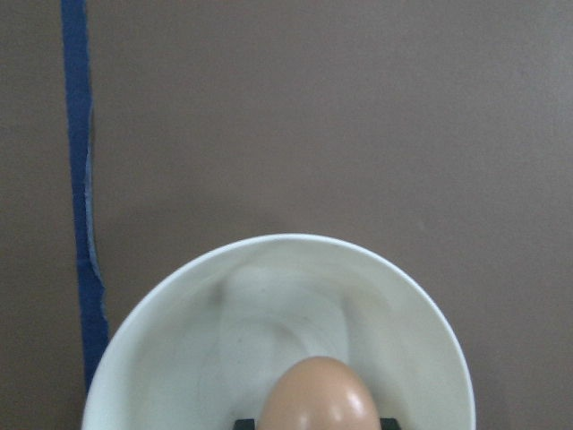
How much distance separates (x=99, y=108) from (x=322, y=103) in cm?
9.4

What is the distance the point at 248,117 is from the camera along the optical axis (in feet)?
0.588

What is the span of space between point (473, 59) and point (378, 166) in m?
0.072

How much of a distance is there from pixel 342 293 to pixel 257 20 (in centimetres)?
12.3

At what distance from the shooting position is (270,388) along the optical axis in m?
0.168

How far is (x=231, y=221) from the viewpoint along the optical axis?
0.573 ft

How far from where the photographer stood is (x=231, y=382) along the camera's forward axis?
165 mm

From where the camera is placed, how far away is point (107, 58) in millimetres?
171

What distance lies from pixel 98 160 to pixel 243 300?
81 millimetres

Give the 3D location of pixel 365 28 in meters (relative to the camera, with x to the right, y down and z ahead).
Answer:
(0.036, -0.087, 0.191)

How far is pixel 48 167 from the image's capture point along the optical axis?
0.165 metres

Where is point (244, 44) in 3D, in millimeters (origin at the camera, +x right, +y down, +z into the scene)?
(-18, -75, 181)

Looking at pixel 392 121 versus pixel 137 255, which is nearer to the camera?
pixel 137 255

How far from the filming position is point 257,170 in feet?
0.585

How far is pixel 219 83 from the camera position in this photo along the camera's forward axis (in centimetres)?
17.8

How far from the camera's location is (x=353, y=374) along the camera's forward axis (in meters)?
0.158

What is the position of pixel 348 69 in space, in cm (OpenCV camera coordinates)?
(2.8, -6.7, 18.8)

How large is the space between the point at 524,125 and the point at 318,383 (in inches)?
6.13

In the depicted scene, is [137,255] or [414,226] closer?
[137,255]

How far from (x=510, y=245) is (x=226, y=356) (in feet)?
0.456
